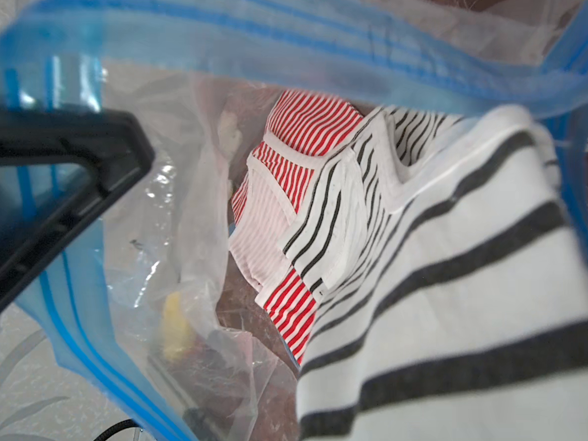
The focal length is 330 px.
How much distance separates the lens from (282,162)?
36.8 cm

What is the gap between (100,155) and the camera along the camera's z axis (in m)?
0.097

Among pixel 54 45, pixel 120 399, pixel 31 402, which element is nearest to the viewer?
pixel 54 45

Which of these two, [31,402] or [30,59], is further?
[31,402]

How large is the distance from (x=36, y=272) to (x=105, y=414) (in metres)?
0.712

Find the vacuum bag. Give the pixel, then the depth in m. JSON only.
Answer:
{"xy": [256, 13], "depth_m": 0.074}

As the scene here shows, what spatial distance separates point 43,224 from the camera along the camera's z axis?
0.333 ft

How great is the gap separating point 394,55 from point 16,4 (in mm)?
718

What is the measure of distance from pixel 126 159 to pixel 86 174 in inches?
0.43

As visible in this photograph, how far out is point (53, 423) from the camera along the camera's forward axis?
62.8 cm

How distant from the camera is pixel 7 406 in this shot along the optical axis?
0.593 meters

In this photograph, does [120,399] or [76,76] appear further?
[120,399]

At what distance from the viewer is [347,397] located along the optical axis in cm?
7.1

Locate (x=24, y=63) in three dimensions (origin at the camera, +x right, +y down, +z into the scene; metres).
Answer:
(-0.060, -0.033, 0.084)

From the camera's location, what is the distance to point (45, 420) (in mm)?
622

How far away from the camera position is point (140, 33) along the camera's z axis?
75 mm

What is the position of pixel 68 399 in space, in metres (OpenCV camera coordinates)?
(-0.397, 0.300, 0.638)

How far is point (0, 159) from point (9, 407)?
2.313ft
